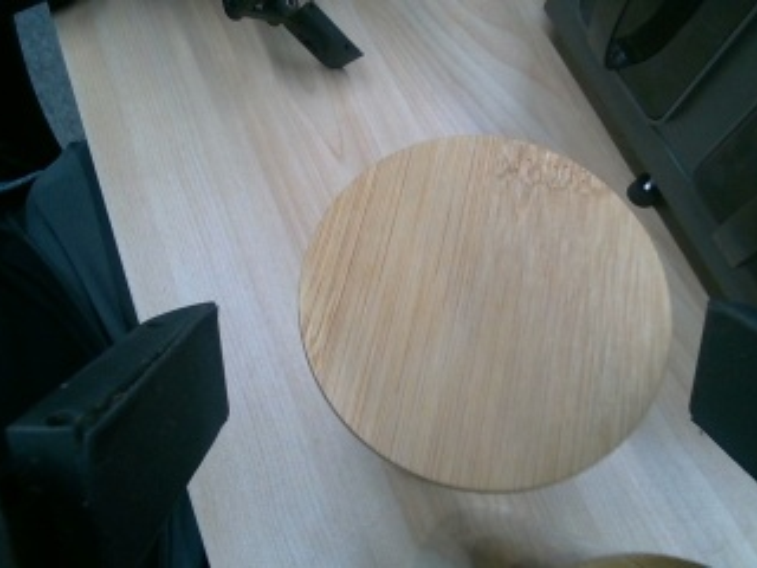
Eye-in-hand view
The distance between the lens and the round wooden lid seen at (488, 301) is 0.092 metres.
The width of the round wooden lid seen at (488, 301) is 0.066 metres.
